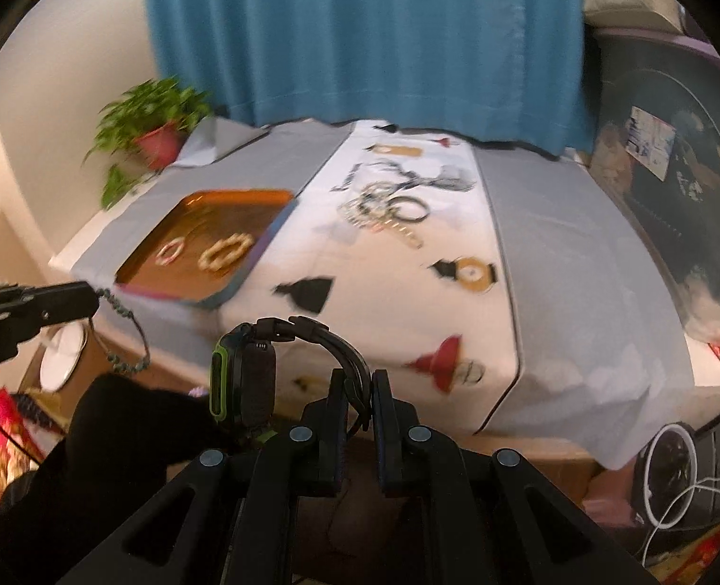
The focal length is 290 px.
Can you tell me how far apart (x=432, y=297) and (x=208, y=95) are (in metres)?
0.901

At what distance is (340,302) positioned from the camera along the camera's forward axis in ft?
0.997

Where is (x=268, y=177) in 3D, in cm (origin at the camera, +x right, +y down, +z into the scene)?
(-18.3, -23.4, 53.8)

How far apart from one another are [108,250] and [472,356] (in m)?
0.659

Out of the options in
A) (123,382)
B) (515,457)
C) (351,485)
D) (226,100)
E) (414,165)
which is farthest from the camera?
(226,100)

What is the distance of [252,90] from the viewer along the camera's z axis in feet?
2.207

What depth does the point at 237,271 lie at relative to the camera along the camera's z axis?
0.322m

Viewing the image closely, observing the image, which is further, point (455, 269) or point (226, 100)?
point (226, 100)

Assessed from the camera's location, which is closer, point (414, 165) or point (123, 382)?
point (123, 382)

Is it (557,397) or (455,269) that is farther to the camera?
(455,269)

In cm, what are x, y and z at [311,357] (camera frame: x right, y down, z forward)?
(-5.0, 6.8, 29.8)

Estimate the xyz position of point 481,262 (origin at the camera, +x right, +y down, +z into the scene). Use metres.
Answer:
(0.150, -0.038, 0.337)

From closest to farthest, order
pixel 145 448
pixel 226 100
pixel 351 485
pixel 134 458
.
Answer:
pixel 134 458 → pixel 145 448 → pixel 351 485 → pixel 226 100

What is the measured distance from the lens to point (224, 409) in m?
0.102

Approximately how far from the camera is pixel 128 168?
0.658 m

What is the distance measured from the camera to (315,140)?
680mm

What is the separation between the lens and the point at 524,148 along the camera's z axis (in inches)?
25.54

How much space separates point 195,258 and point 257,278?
127 millimetres

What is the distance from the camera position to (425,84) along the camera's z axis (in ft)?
1.839

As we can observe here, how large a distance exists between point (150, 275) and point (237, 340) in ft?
1.208

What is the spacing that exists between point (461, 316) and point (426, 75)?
60.4cm

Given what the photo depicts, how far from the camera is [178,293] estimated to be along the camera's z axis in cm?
33.0

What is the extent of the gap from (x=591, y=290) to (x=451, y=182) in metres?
0.305
